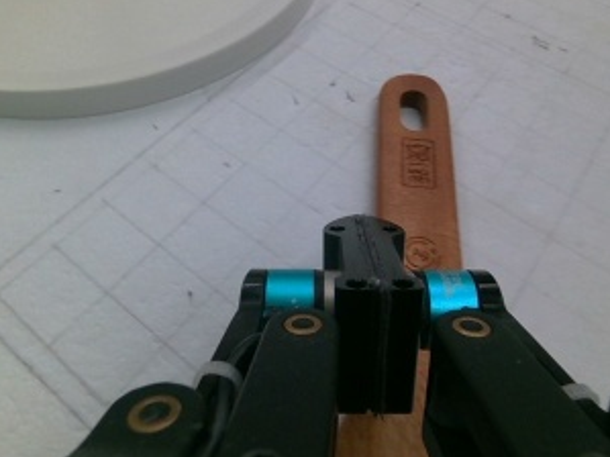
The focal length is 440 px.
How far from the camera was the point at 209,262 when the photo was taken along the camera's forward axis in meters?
0.133

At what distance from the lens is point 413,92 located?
0.542ft

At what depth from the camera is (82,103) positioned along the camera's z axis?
0.517ft

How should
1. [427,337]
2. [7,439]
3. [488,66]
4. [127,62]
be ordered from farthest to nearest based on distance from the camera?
[488,66]
[127,62]
[7,439]
[427,337]

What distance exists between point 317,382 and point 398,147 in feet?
0.363

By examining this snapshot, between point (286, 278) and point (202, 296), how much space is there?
0.187ft

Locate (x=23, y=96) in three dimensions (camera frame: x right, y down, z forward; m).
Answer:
(-0.096, -0.045, 0.153)

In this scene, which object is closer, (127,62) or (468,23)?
(127,62)

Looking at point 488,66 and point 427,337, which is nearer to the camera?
point 427,337

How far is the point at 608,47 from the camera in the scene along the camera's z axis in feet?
0.622

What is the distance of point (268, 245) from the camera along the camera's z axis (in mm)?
137

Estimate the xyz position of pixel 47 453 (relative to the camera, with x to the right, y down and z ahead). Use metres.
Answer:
(-0.062, 0.054, 0.107)

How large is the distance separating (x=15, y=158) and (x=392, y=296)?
142mm

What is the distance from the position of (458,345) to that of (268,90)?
0.437 ft

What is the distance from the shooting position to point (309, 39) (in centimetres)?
18.6

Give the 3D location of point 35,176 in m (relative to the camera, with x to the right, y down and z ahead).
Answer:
(-0.089, -0.017, 0.148)

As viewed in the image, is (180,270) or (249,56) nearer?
(180,270)

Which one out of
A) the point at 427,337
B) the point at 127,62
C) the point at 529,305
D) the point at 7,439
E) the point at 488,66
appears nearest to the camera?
the point at 427,337

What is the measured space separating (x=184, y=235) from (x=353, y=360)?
0.263ft

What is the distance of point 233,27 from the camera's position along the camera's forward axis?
17.2 cm

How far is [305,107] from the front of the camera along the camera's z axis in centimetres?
16.6

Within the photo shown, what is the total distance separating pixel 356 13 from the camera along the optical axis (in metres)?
0.196

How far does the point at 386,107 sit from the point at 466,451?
0.413 ft
